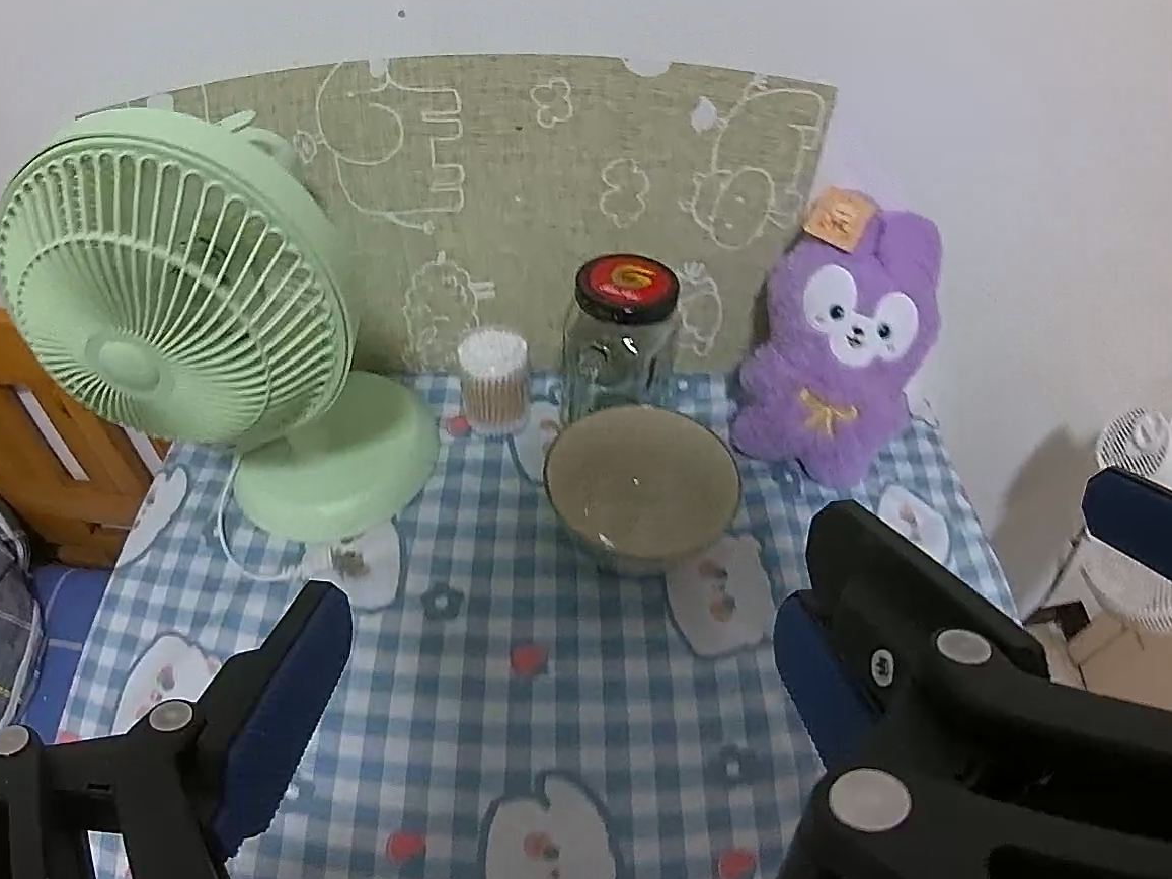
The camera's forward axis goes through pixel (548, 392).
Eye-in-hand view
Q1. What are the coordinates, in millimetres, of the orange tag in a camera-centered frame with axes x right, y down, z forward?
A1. [207, -152, 404]

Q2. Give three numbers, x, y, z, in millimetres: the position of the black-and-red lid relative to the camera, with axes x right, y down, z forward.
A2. [38, -90, 408]

